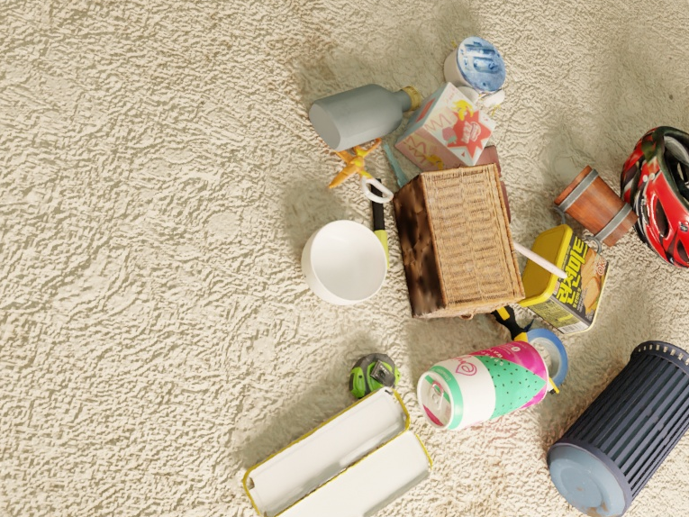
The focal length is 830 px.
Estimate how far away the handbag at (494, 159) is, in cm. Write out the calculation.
Opposite edges: (491, 144), (511, 222)
Real span ≈ 11.8 cm
Span in the image = √((511 − 491)² + (222 − 144)²) = 81 px
Distance from the camera = focal length × real span ÷ span in the image = 830 × 11.8 ÷ 81 = 120.9 cm
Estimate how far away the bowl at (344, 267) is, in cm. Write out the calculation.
Opposite edges: (301, 262), (388, 262)
Real span ≈ 10.7 cm
Span in the image = 388 − 301 = 87 px
Distance from the camera = focal length × real span ÷ span in the image = 830 × 10.7 ÷ 87 = 102.1 cm
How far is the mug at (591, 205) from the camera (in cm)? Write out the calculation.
Opposite edges: (570, 183), (625, 234)
Real span ≈ 11.6 cm
Span in the image = √((625 − 570)² + (234 − 183)²) = 75 px
Distance from the camera = focal length × real span ÷ span in the image = 830 × 11.6 ÷ 75 = 128.4 cm
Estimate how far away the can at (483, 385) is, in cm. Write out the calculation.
Opposite edges: (420, 404), (544, 363)
Real span ≈ 17.1 cm
Span in the image = √((544 − 420)² + (404 − 363)²) = 131 px
Distance from the camera = focal length × real span ÷ span in the image = 830 × 17.1 ÷ 131 = 108.3 cm
